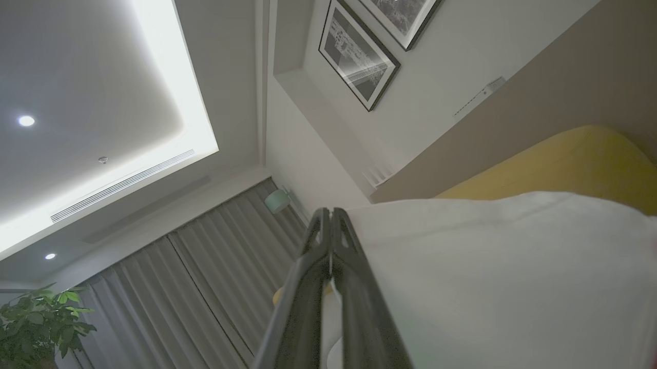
Pixel (240, 209) — depth? No need to be exact.
Approx. 3.5m.

Between pixel (412, 130) and pixel (247, 261), how far is it? No need to be exact.
Approx. 2.7m.

What's the depth of pixel (135, 324) in this frame? No need to be exact.
Approx. 2.8m.

Depth estimate for pixel (412, 130), please. No need to be exact.
Approx. 1.6m.

Any idea how far pixel (105, 286) is from pixel (91, 164)? No need to be exact.
Approx. 1.6m.

Please report the distance between the lens and pixel (399, 105). No need to be exact.
Approx. 1.5m.

How far is pixel (399, 105) to pixel (240, 209)? No need to be exact.
Approx. 2.7m.

